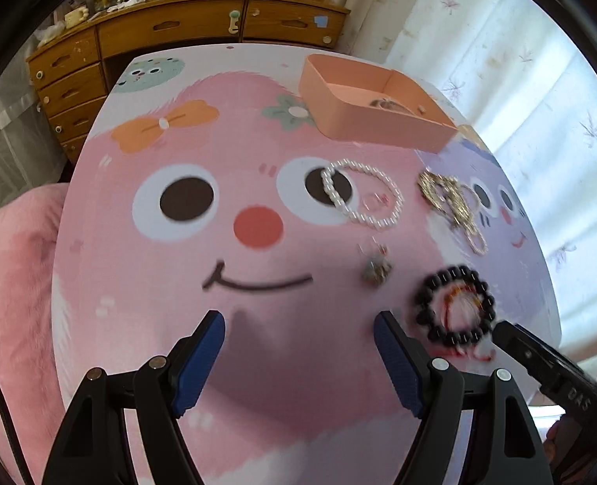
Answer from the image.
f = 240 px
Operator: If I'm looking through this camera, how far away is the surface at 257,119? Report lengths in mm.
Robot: 213 millimetres
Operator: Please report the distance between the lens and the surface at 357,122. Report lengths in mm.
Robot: 204 millimetres
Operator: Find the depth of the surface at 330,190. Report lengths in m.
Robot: 0.185 metres
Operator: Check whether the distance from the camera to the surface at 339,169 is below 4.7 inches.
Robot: no
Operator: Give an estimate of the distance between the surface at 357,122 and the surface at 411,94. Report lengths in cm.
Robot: 17.3 centimetres
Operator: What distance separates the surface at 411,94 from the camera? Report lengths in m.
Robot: 0.281 metres
